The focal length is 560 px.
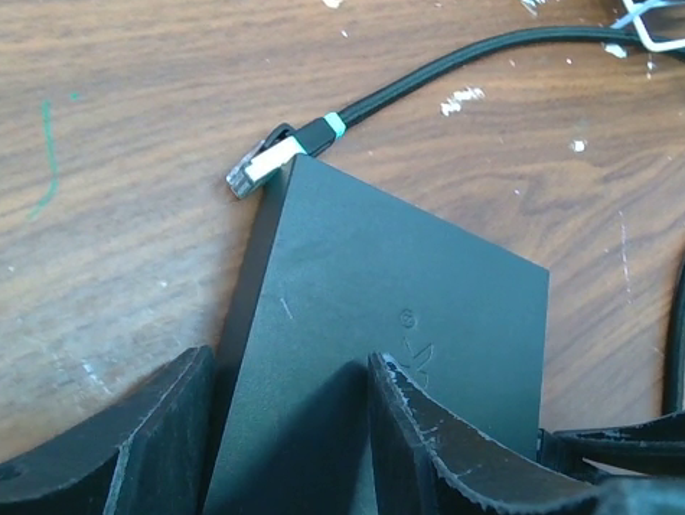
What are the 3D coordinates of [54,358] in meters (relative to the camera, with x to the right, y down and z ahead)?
(-0.073, 0.025, 0.138)

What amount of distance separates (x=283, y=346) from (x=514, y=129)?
0.524 ft

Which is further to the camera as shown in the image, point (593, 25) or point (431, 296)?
point (593, 25)

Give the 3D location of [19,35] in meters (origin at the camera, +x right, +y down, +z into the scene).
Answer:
(-0.091, -0.062, 0.155)

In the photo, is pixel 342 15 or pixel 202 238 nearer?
pixel 202 238

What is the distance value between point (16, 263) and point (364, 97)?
130 mm

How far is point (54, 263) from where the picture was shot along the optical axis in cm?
14.3

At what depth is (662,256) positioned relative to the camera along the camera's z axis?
0.276m

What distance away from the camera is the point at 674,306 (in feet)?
0.882

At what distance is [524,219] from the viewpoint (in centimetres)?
23.5

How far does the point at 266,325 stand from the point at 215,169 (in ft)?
0.196

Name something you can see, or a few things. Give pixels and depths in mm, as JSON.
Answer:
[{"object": "switch", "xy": [385, 280], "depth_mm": 158}]

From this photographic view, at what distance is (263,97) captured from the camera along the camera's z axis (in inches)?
7.42

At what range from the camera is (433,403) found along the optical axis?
10.6cm

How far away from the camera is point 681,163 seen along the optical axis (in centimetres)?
30.5

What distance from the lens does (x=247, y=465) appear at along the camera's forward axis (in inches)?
4.99

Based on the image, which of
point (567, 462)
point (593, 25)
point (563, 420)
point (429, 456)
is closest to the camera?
point (429, 456)

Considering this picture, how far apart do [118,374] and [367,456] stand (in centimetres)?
6.8
